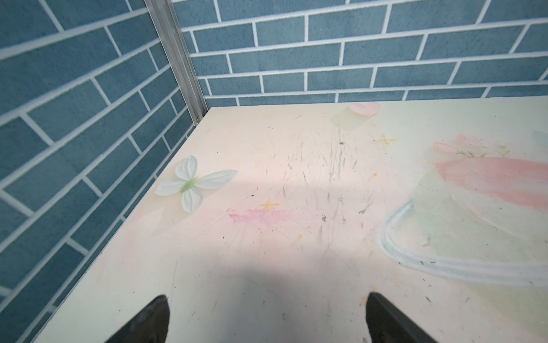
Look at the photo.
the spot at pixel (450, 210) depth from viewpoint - 0.214 m
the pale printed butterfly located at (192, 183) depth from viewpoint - 0.289 m
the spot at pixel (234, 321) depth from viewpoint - 0.159 m
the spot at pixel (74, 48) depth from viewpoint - 0.252 m
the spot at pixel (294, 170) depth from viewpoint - 0.283 m
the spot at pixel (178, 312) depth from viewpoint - 0.168 m
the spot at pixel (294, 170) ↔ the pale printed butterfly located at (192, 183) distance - 0.149 m
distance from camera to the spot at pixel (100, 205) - 0.274 m
